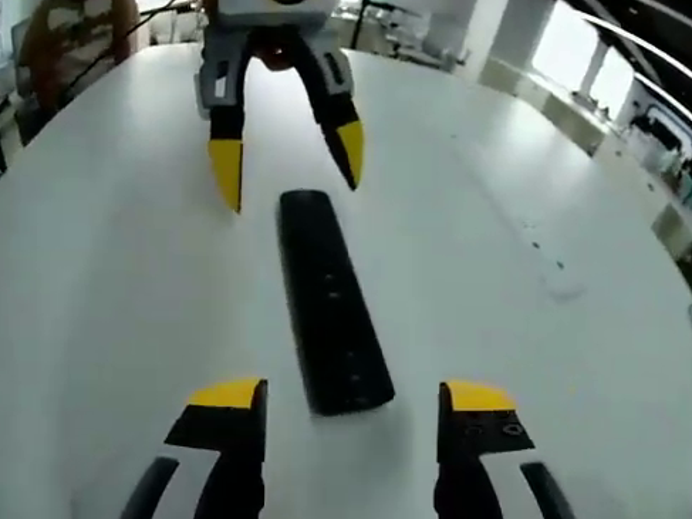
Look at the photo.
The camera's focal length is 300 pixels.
Prompt: I'm curious how wide the long black remote is. No need to be exact.
Response: 41 mm

Prompt: What's the depth of the long black remote in this frame? No need to be exact.
Response: 139 mm

